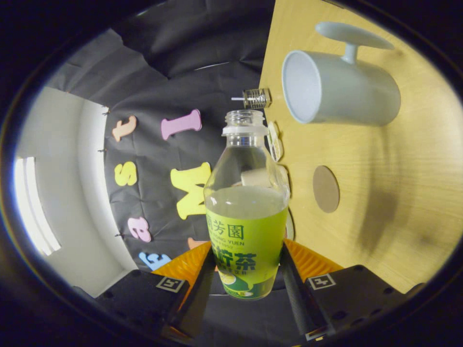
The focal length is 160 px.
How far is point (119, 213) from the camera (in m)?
0.908
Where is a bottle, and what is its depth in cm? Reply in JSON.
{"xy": [247, 187], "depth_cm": 8.6}
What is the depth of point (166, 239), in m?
0.886
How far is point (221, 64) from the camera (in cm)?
74.2
